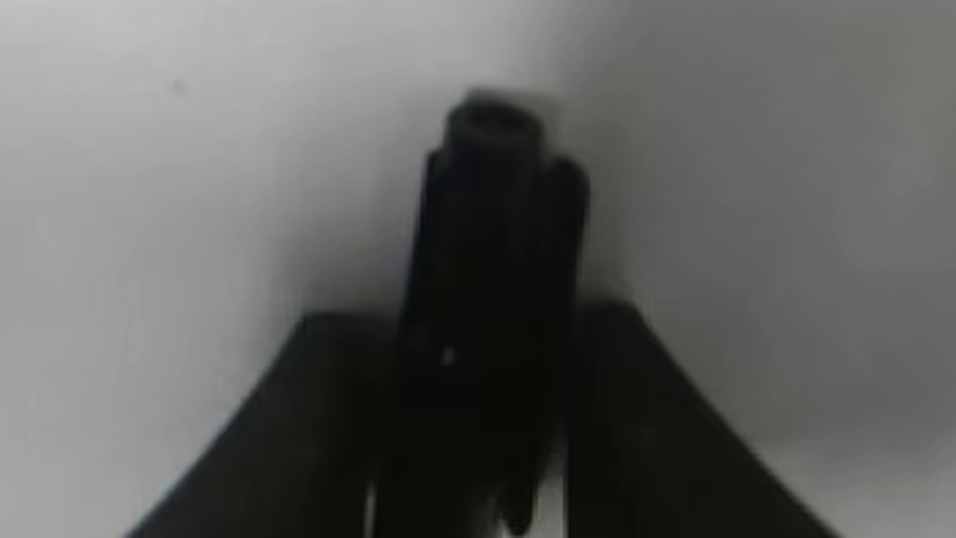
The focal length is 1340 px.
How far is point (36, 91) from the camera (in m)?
0.103
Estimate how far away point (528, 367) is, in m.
0.109
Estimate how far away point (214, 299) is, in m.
0.112
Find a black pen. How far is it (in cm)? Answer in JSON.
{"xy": [501, 206], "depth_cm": 10.2}
